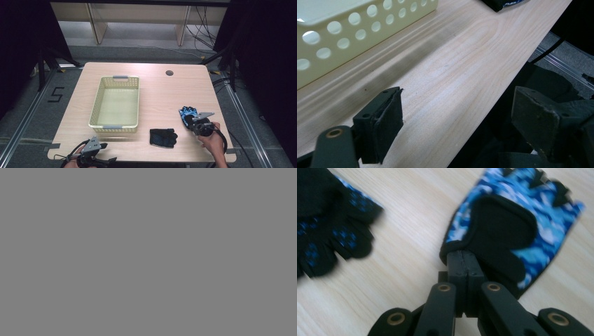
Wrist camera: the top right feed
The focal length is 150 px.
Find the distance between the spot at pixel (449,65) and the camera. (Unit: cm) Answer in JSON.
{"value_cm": 15.2}

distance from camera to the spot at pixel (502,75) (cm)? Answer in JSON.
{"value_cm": 15.9}

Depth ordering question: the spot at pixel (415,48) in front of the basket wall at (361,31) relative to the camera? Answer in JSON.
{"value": false}

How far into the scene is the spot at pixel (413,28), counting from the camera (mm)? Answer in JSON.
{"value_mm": 169}

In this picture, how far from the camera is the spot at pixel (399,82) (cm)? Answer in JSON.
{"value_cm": 13.3}

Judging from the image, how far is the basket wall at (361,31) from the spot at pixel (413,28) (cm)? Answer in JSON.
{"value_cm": 6.0}

